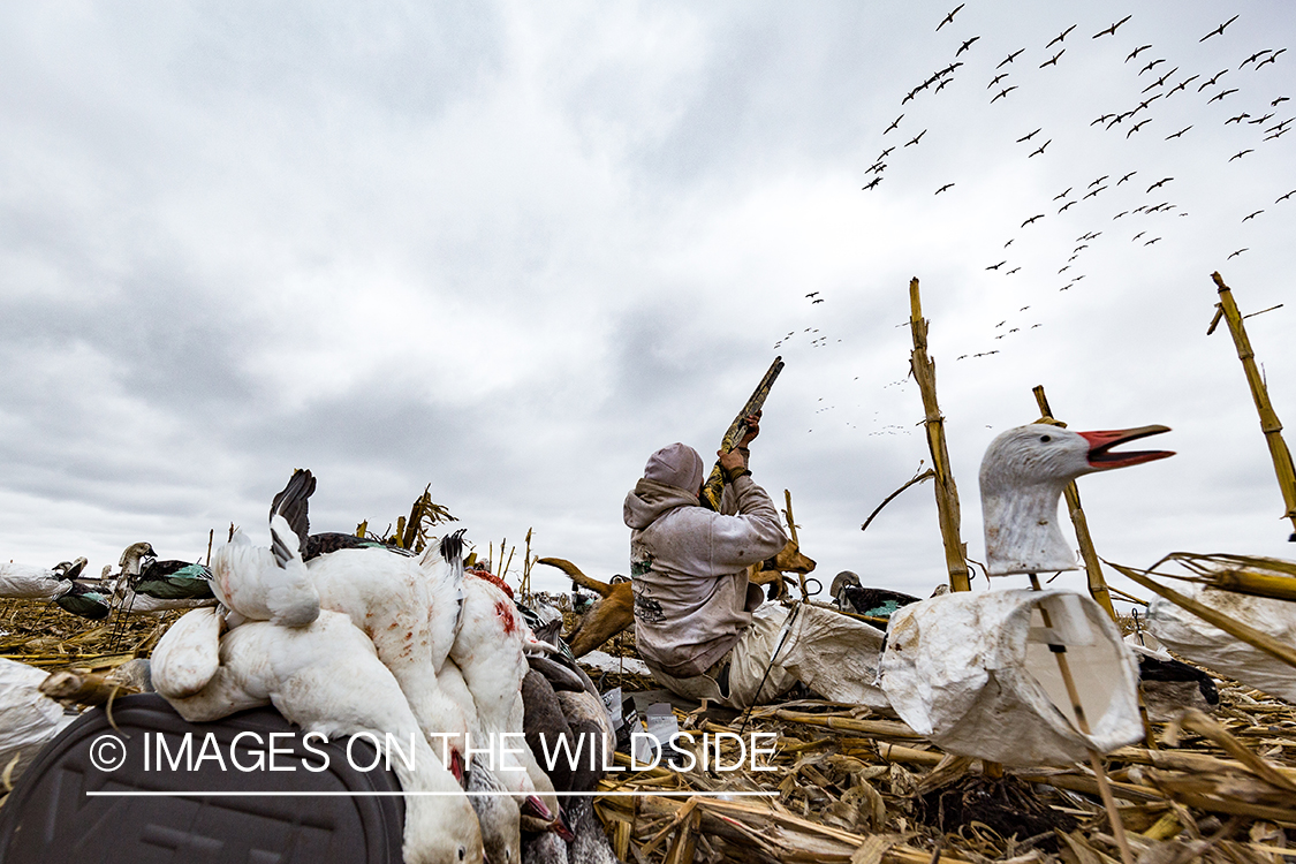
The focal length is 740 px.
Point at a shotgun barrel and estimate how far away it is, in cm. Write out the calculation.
Location: (737, 434)
Edges: (703, 506), (777, 357)
Apparent span = √((777 − 703)² + (506 − 357)²) = 166 px
Real span ≈ 58.2 cm
Depth = focal length × real span ÷ apparent span = 740 × 58.2 ÷ 166 = 259.4 cm
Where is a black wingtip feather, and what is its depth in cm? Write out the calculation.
Location: (296, 504)
Edges: (298, 468), (298, 551)
Apparent span = 551 − 468 = 83 px
Real span ≈ 11.9 cm
Depth = focal length × real span ÷ apparent span = 740 × 11.9 ÷ 83 = 106.1 cm
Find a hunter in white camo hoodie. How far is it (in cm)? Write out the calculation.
Location: (695, 562)
Edges: (687, 676), (695, 451)
Apparent span = √((695 − 687)² + (676 − 451)²) = 225 px
Real span ≈ 69.1 cm
Depth = focal length × real span ÷ apparent span = 740 × 69.1 ÷ 225 = 227.3 cm
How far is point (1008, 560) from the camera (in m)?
0.966
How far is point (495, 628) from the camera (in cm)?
119.0
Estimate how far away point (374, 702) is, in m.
0.913
